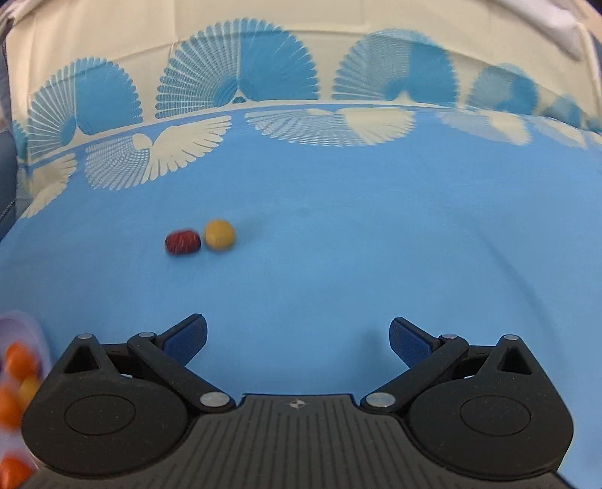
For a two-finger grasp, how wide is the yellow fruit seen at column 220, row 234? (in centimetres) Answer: 2.8 centimetres.
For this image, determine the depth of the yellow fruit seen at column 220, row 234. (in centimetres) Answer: 22.2 centimetres.
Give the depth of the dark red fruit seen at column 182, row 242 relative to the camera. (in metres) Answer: 0.223 metres.
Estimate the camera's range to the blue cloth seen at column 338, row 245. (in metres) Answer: 0.224 metres.
